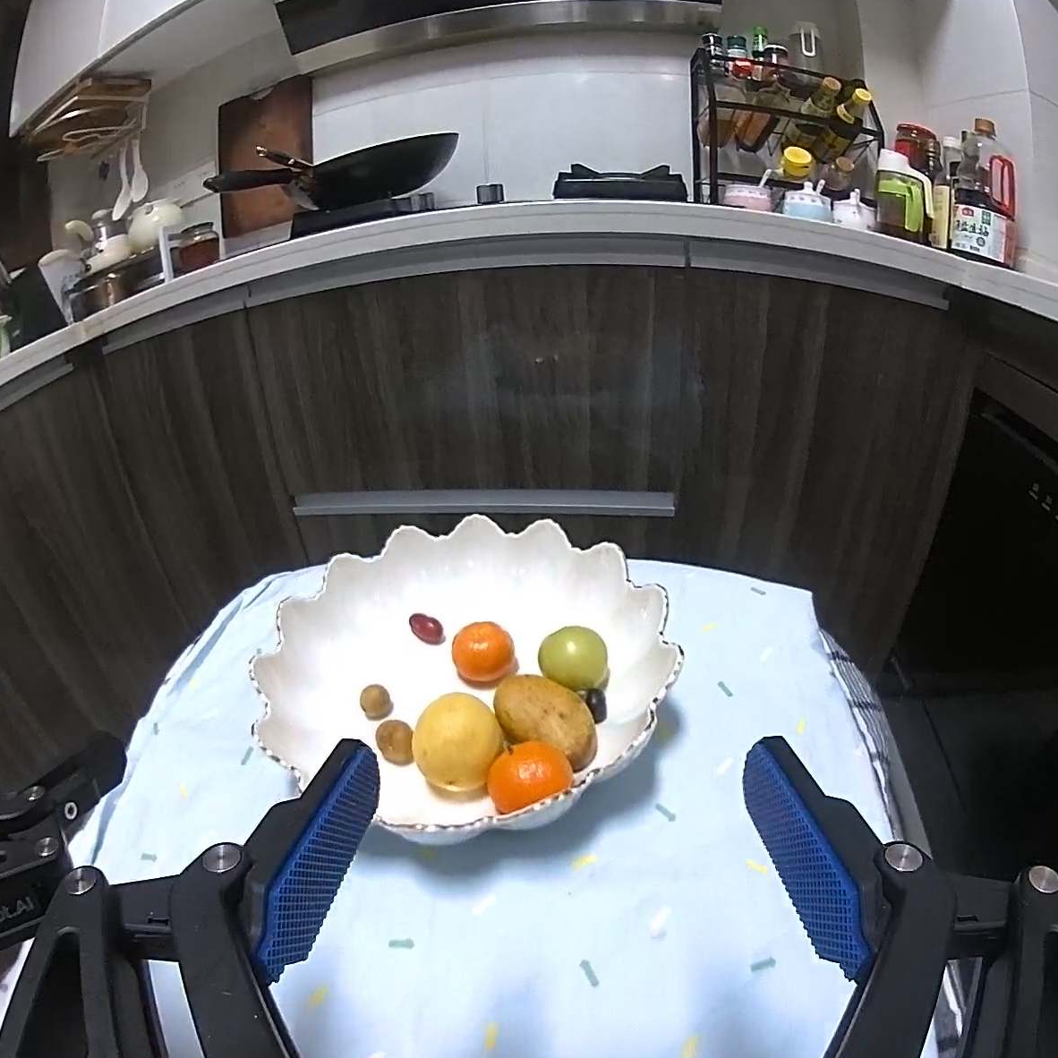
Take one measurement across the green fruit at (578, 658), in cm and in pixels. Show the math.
Physical span ≈ 4.6 cm
Edges: (538, 658), (607, 658)
Span in the image = 607 - 538 = 69 px
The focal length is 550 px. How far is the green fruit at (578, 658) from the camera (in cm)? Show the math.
Distance = focal length · physical span / span in the image = 550 · 4.6 / 69 = 36.7 cm
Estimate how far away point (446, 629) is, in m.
0.442
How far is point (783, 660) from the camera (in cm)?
40.0
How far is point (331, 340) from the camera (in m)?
0.633
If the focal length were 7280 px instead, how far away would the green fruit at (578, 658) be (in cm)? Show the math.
Distance = focal length · physical span / span in the image = 7280 · 4.6 / 69 = 485.3 cm
